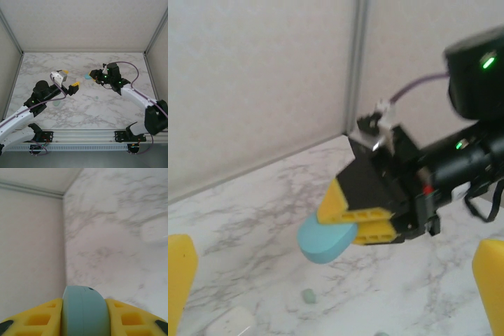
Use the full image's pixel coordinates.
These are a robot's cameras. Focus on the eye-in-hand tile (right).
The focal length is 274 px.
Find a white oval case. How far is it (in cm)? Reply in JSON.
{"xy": [228, 323], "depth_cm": 34.8}
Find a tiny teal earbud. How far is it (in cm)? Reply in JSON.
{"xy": [309, 297], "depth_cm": 40.2}
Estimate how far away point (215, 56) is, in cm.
53.9
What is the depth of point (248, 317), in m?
0.358
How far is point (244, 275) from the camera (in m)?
0.433
